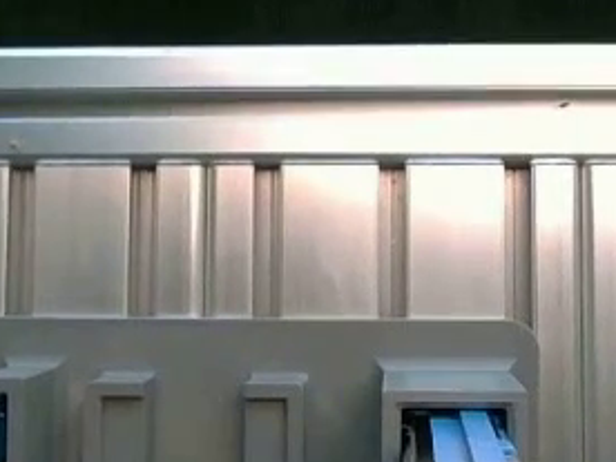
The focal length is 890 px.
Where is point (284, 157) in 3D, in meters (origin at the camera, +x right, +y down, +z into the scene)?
(-0.007, -0.024, 0.281)

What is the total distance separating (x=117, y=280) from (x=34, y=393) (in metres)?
0.042

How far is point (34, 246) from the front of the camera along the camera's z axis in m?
0.288

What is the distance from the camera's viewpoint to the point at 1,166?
11.34 inches

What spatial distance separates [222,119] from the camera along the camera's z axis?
0.282 m

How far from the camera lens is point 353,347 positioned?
269 mm

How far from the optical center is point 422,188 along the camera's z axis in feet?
0.907

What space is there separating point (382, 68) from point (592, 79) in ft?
0.218

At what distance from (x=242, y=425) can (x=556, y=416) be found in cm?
9.7

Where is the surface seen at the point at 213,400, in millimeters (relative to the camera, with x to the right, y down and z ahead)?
(-28, 51, 272)

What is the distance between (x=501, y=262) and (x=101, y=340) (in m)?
0.125

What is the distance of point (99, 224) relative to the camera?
285 millimetres

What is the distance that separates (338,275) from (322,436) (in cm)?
4.9

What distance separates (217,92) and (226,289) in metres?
0.062

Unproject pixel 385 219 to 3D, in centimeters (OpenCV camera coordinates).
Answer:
(2.5, -0.4, 27.9)

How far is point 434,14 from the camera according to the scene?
1.052 meters

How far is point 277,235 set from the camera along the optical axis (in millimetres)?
281

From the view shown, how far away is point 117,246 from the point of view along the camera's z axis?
28.5 centimetres
